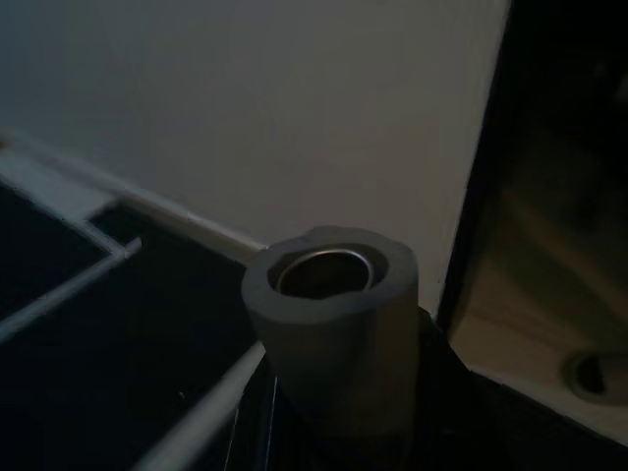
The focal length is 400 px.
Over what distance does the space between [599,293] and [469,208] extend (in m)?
0.579

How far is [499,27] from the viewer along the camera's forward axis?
0.444m

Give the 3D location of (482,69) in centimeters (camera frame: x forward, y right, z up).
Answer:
(47.7, 20.2, 20.0)

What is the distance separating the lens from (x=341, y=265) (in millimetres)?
74

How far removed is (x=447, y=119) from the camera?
53.4 cm

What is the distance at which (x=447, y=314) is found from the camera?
70.9cm

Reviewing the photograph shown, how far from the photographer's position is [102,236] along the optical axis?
114.8cm

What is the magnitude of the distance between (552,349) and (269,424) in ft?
3.096

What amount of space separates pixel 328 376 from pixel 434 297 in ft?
2.334

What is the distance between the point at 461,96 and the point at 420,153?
4.00 inches

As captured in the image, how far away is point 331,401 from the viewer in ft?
0.210

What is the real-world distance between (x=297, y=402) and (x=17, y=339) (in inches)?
42.09

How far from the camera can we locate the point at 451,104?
520mm

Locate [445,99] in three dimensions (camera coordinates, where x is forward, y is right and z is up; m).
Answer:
(0.521, 0.173, 0.178)

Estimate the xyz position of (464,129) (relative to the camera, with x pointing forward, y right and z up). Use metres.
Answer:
(0.529, 0.200, 0.141)

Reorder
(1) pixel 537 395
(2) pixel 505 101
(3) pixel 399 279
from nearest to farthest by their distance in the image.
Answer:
(3) pixel 399 279 < (2) pixel 505 101 < (1) pixel 537 395

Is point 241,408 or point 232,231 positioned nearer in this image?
point 241,408

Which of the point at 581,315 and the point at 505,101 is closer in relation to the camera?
the point at 505,101

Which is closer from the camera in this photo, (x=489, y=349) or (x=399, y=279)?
(x=399, y=279)

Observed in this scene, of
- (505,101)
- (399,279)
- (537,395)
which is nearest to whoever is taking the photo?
(399,279)

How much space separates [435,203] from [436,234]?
0.195 feet

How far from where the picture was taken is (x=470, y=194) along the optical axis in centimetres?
57.0

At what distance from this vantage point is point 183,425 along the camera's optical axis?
2.371ft
